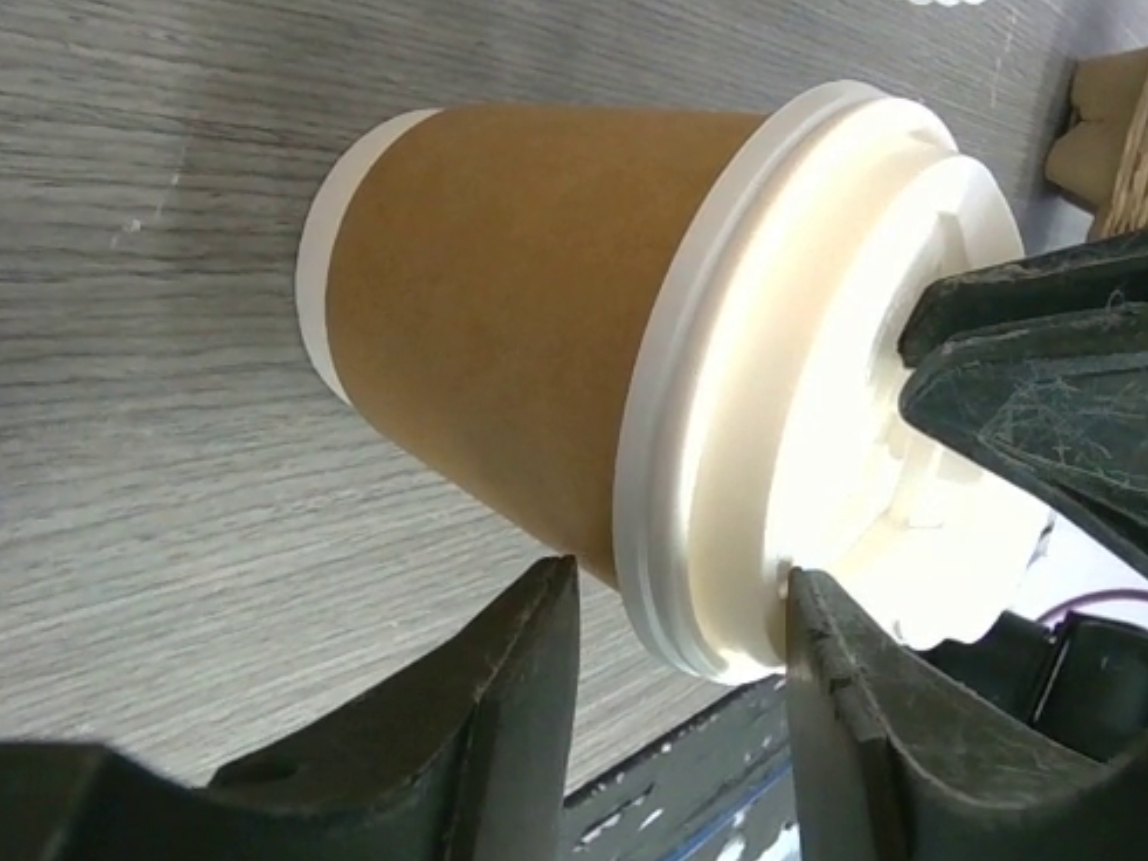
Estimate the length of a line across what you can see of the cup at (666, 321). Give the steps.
Actual span ≈ 7.8 cm
Opposite edges: (653, 111), (688, 669)
Apparent span = √((688 − 653)² + (669 − 111)²) = 559 px
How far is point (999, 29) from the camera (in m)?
0.405
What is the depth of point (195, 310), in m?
0.159
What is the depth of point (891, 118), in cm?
13.2
